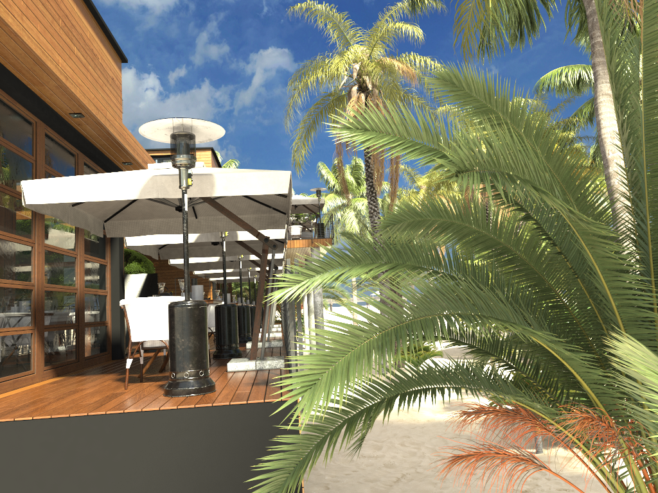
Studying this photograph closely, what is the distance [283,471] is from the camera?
3273 millimetres

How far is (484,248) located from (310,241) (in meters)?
18.1

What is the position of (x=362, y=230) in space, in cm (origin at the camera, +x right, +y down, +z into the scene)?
(311, -52, 5360)

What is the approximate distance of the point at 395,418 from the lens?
11744mm

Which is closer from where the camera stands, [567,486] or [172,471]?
[172,471]

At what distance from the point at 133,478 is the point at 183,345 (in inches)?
39.0

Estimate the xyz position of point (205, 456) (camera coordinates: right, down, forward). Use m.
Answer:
(-0.83, 1.49, 3.85)

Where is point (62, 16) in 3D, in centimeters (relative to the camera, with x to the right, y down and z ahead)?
(-316, -260, 676)

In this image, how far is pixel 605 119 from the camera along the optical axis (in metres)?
10.6

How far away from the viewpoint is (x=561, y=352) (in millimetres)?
3244

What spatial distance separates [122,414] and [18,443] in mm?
679

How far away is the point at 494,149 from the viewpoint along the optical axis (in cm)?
248

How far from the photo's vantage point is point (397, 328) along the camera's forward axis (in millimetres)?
2856

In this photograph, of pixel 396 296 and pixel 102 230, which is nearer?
pixel 396 296

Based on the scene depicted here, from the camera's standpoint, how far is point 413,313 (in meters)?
2.94

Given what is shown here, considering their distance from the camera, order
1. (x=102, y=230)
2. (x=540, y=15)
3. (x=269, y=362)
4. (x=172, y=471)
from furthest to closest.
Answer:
(x=540, y=15) > (x=102, y=230) > (x=269, y=362) > (x=172, y=471)

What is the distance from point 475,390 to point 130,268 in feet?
45.7

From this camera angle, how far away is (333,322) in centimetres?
276

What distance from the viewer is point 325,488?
7495 mm

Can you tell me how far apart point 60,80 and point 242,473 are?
13.6 ft

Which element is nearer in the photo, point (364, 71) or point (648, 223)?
point (648, 223)

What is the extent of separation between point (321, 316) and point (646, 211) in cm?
1976

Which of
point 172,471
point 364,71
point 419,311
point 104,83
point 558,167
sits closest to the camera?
point 419,311
